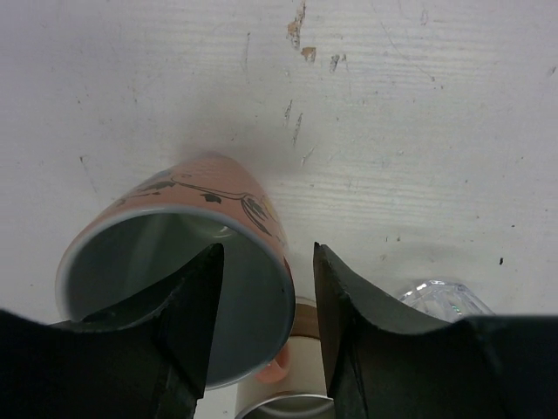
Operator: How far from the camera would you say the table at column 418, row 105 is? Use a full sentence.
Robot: Seen from the camera, the table at column 418, row 105 lies at a depth of 190 millimeters.
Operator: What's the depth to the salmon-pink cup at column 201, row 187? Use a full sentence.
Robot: The distance from the camera to the salmon-pink cup at column 201, row 187 is 128 millimeters.
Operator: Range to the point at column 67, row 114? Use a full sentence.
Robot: The range from the camera to the point at column 67, row 114 is 188 millimeters.
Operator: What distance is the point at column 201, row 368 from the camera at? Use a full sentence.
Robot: In this image, the depth of the point at column 201, row 368 is roughly 111 millimeters.
